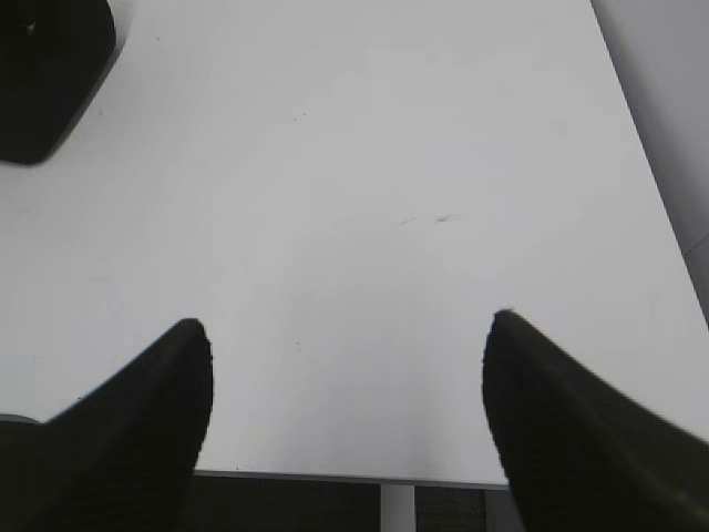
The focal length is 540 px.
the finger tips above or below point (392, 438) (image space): above
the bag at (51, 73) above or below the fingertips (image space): above
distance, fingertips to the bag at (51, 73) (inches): 14.5
